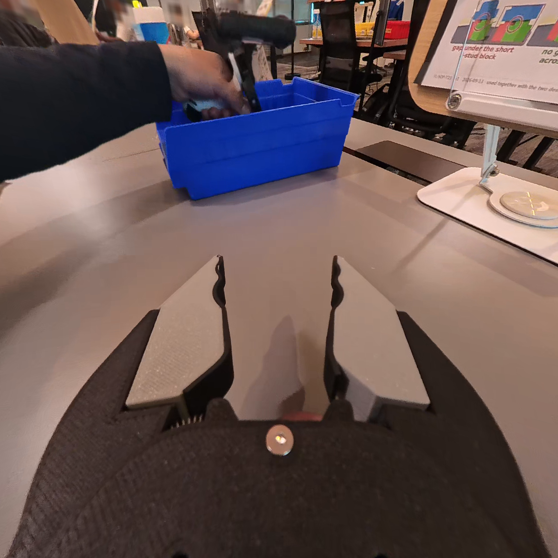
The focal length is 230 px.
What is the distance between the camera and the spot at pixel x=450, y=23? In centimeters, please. 22.5 centimeters
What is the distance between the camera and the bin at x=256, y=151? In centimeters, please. 33.8 centimeters
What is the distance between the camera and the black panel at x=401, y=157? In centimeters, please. 43.9 centimeters
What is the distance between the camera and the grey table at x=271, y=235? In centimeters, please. 29.6 centimeters
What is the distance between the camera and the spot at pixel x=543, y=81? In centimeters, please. 19.1 centimeters
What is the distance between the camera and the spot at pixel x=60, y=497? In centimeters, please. 4.5 centimeters
